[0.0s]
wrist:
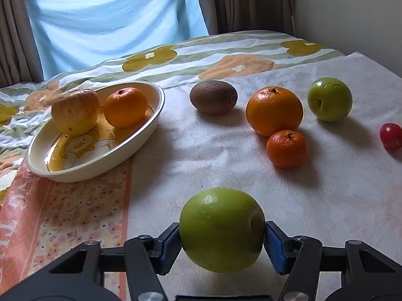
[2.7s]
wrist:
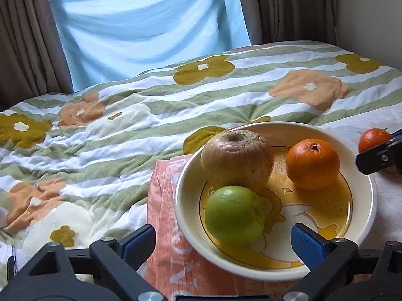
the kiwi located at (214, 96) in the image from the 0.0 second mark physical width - 6.0 cm.
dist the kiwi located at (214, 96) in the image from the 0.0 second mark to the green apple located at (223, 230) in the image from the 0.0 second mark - 20.7 cm.
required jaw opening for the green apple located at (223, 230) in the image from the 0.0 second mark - 4.6 cm.
